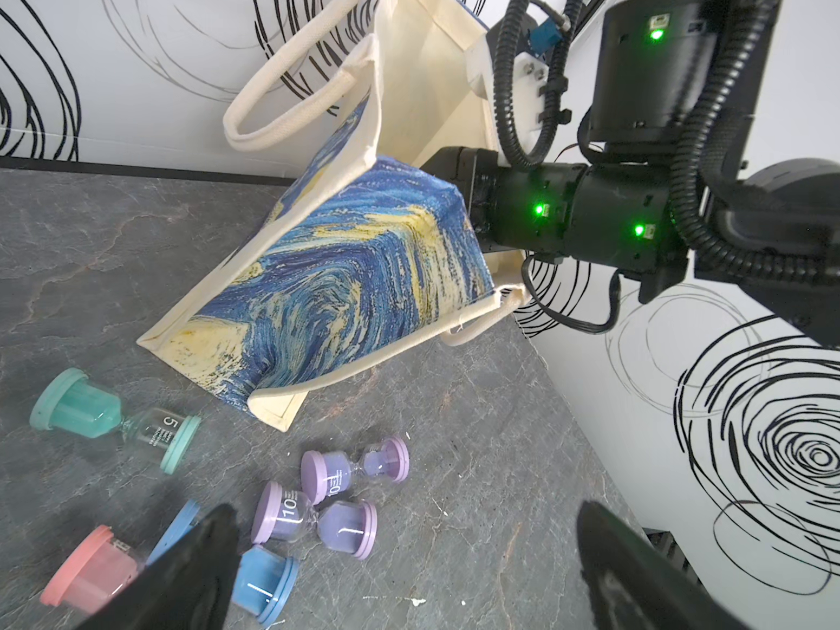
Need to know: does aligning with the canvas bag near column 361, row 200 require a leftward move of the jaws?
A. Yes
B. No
A. Yes
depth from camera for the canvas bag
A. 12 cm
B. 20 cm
B. 20 cm
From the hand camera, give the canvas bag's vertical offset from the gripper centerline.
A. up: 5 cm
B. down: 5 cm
A. up: 5 cm
